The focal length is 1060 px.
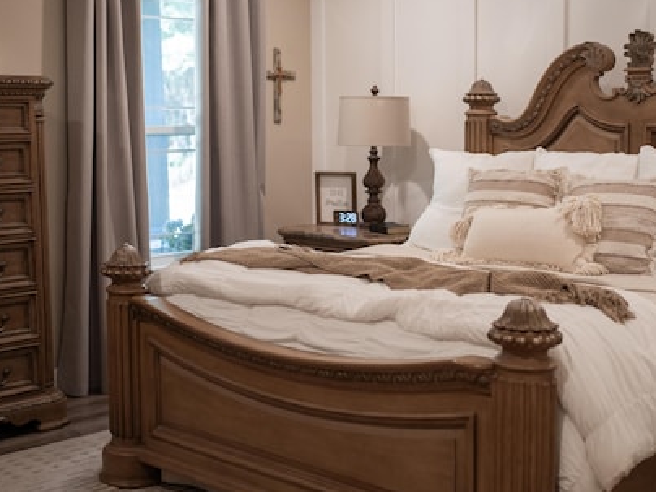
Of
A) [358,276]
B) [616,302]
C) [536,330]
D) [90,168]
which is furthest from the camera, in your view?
[90,168]

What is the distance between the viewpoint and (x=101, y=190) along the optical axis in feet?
15.9

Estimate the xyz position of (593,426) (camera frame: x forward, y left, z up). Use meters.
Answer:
(2.50, -0.63, -0.43)

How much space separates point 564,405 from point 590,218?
1.34 meters

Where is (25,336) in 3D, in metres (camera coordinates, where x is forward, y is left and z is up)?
(4.32, 1.21, -0.36)

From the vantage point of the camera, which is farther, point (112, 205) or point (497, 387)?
point (112, 205)

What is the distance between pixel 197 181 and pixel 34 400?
1499 millimetres

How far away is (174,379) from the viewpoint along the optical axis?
3542 mm

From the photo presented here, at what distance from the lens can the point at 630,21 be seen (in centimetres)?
440

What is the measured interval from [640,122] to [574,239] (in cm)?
85

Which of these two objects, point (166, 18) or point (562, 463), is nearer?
point (562, 463)

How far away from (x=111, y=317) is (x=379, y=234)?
66.3 inches

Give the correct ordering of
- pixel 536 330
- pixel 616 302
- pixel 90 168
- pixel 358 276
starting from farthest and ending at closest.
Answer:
pixel 90 168 → pixel 358 276 → pixel 616 302 → pixel 536 330

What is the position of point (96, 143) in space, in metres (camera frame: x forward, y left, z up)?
(4.86, 1.05, 0.46)

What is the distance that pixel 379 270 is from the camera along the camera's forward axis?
342cm

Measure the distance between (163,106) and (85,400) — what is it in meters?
1.50

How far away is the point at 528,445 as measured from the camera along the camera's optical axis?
242 cm

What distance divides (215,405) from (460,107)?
7.86 feet

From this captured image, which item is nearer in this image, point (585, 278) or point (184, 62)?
point (585, 278)

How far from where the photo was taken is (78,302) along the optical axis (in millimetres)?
4828

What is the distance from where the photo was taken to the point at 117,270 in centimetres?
371

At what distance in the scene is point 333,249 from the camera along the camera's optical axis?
5091 mm

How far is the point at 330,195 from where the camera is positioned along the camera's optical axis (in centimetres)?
578
